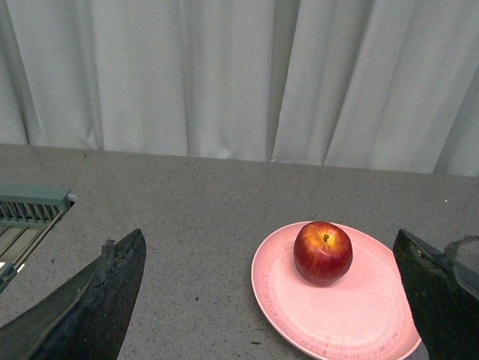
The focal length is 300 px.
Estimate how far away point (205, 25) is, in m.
0.563
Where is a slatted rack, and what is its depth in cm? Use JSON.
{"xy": [32, 208], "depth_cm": 56.5}
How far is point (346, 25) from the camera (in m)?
0.554
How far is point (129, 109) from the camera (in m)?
0.660
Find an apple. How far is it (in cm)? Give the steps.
Location: (323, 249)
Edge pixels: (323, 221), (323, 286)
Span in pixels = 286 - 221 = 65 px
Physical span ≈ 8.5 cm
Distance = focal length * physical span / span in pixels = 300 * 8.5 / 65 = 39.2 cm
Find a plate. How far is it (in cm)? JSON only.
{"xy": [356, 318], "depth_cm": 37.6}
